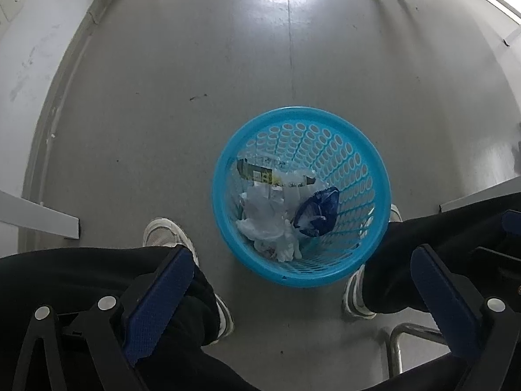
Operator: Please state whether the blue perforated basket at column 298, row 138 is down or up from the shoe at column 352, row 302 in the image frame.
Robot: Up.
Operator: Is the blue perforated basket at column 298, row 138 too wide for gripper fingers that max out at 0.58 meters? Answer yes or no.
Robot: No.
